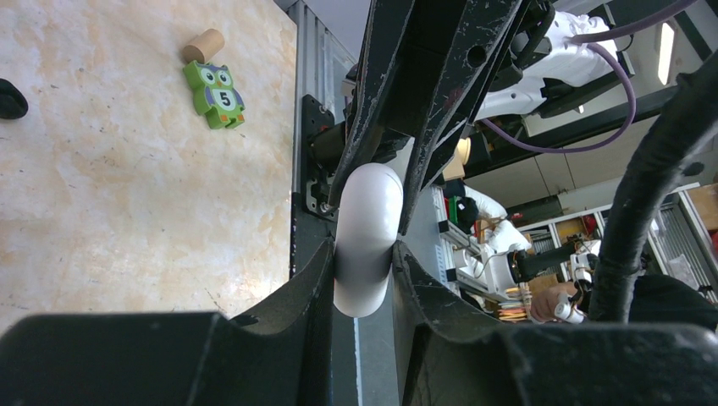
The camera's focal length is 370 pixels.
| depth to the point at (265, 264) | 15.9 in |
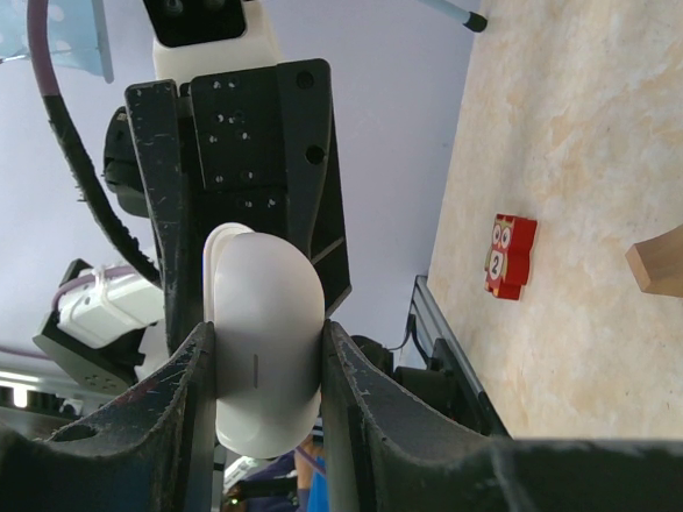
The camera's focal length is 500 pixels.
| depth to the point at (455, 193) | 27.0 in |
